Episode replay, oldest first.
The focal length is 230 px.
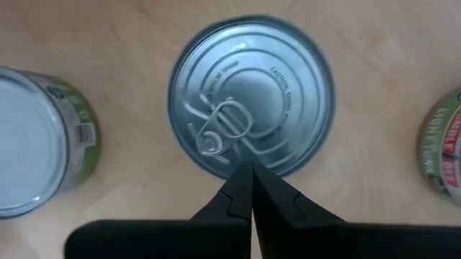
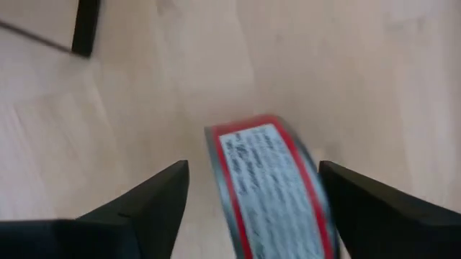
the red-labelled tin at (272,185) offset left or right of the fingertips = Right: 0.003 m
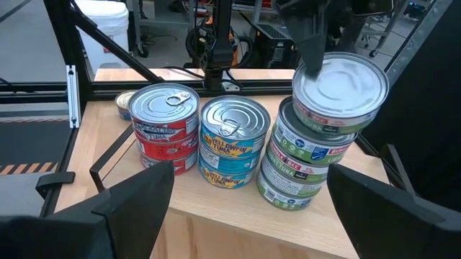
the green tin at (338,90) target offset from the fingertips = Right: 0.089 m; up: 0.016 m; forward: 0.120 m
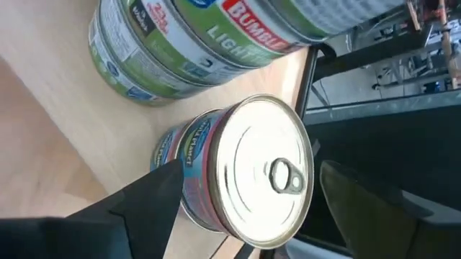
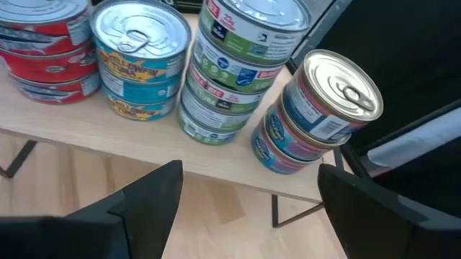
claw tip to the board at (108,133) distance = 0.194 m
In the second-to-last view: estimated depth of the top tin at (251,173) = 0.123 m
